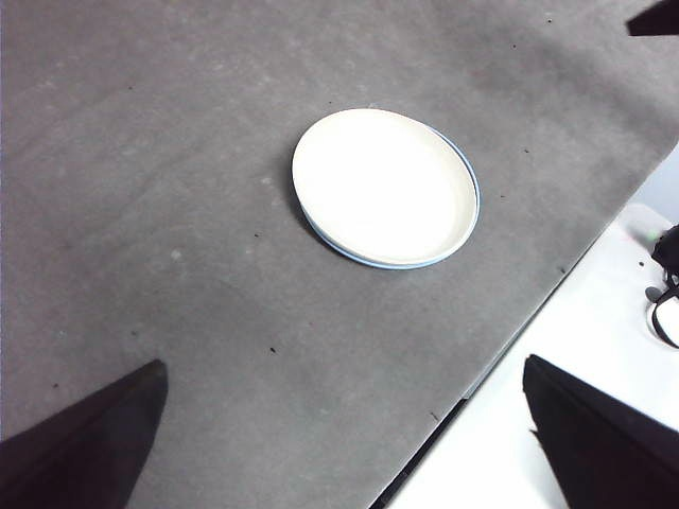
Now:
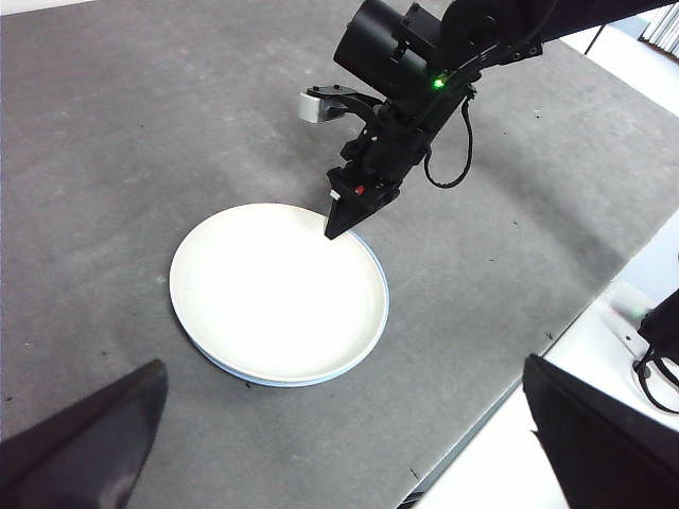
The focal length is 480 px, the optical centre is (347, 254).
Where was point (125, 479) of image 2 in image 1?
on the gripper
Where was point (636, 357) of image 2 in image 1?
[649, 284]
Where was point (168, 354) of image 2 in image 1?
[193, 328]
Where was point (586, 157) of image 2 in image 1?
[602, 64]
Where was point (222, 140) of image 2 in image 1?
[214, 94]
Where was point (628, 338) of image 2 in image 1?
[641, 264]
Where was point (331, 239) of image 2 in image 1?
hidden
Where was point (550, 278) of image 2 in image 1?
[562, 208]
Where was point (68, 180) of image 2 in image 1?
[67, 159]
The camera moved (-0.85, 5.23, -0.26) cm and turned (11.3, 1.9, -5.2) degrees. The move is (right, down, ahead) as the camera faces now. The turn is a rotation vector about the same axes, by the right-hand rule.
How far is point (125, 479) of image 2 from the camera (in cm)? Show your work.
Same point in image 1: it moves with the camera, so can't triangulate
Depth ≈ 10.4 cm
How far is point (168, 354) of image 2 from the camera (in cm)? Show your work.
Same point in image 1: (193, 328)
Lens distortion: small
Without the rotation = (193, 328) rotated by (-11.3, -1.9, 5.2) degrees = (156, 414)
Parallax in y = 414 − 354 = 60 px
Pixels from centre = 414 − 254 = 160 px
Depth = (focal length × move down − pixels from centre × move ahead) / parallax = (480 × 5.23 − 160 × (-0.26)) / 60 = (2510.4 − (-41.6)) / 60 = 2552 / 60 = 42.5 cm
